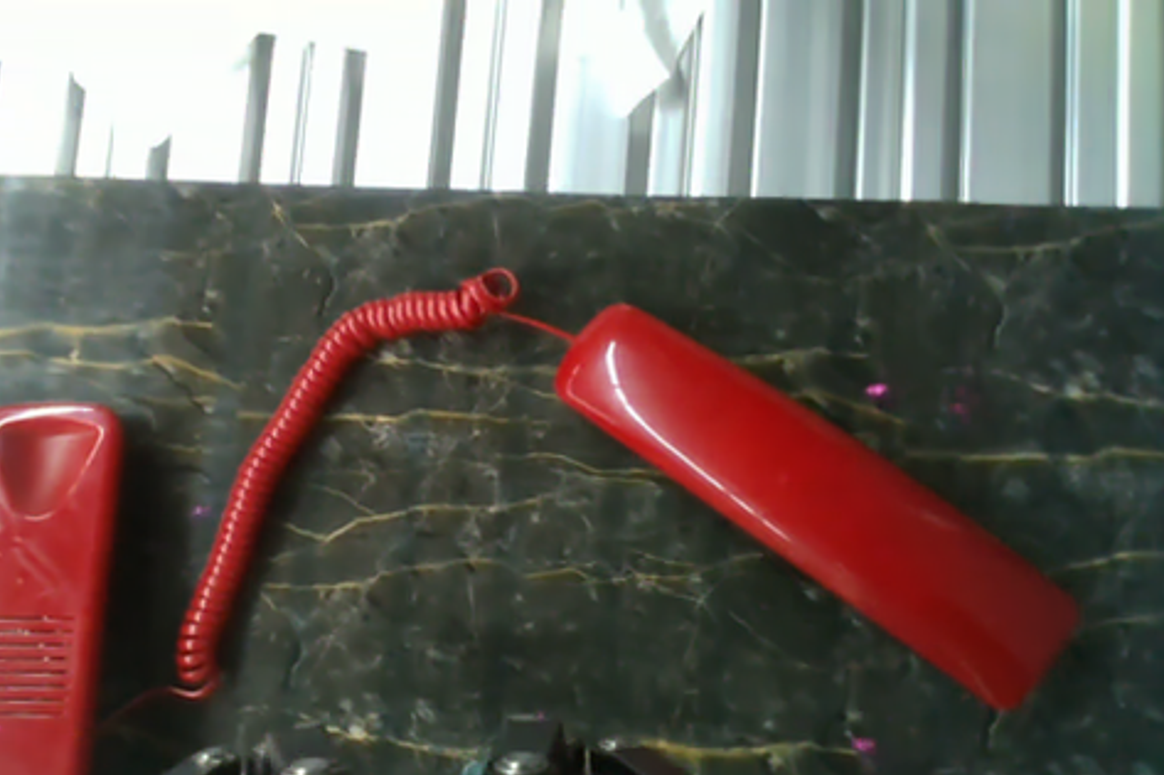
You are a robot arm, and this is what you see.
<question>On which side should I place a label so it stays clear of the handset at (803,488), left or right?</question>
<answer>left</answer>
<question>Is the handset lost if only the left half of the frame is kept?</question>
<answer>yes</answer>
